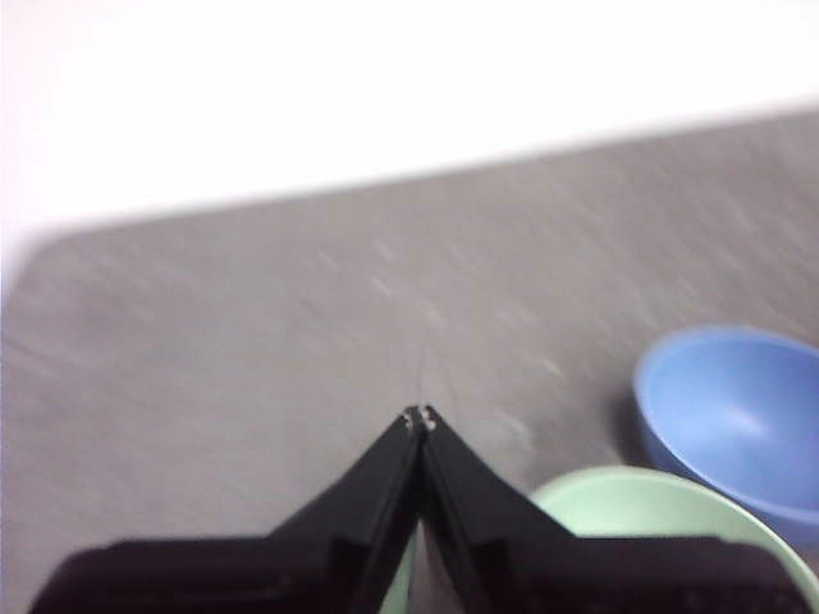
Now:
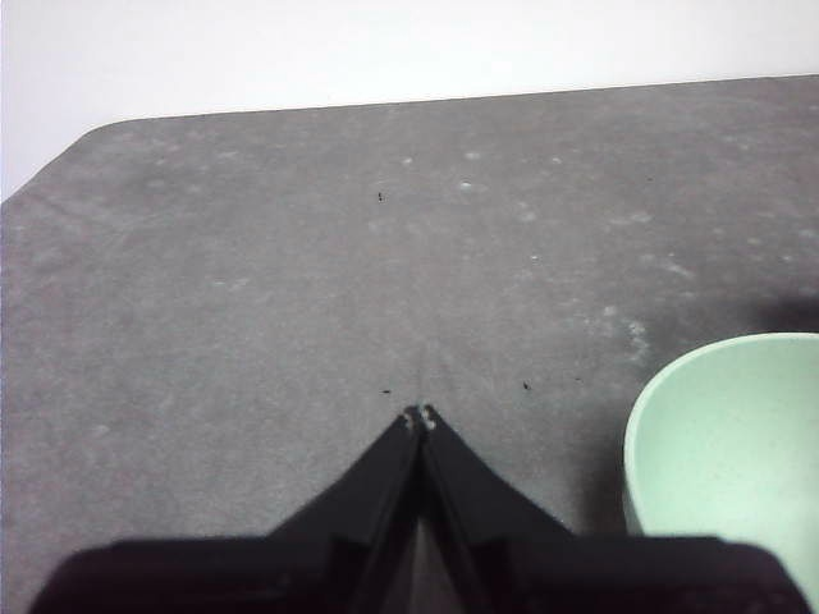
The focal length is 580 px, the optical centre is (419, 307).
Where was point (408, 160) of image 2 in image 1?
[333, 264]
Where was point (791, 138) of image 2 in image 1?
[646, 216]
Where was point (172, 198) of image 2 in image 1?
[127, 327]
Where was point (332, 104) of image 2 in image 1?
[259, 201]
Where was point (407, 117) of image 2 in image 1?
[329, 211]
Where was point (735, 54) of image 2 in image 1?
[603, 128]
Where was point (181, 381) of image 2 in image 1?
[166, 523]
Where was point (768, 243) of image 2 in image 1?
[620, 332]
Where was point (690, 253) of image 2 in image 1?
[562, 348]
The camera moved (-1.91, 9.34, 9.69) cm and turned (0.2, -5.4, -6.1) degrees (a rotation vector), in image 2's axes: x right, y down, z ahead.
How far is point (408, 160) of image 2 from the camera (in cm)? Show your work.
In image 1: (333, 264)
Lens distortion: small
Corrected for the turn = (333, 264) rotated by (-0.2, 5.4, 6.1) degrees = (393, 260)
Parallax in y = 260 - 160 = 100 px
Pixels from centre = 260 - 307 = -47 px
Depth = (focal length × move down - pixels from centre × move ahead) / parallax = (580 × 9.34 - (-47) × 9.69) / 100 = (5417.2 - (-455.43)) / 100 = 5872.63 / 100 = 58.7 cm
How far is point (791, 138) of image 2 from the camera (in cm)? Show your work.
In image 1: (646, 216)
Lens distortion: small
Corrected for the turn = (646, 216) rotated by (-0.2, 5.4, 6.1) degrees = (720, 243)
Parallax in y = 243 - 138 = 105 px
Pixels from centre = 243 - 307 = -64 px
Depth = (focal length × move down - pixels from centre × move ahead) / parallax = (580 × 9.34 - (-64) × 9.69) / 105 = (5417.2 - (-620.16)) / 105 = 6037.36 / 105 = 57.5 cm
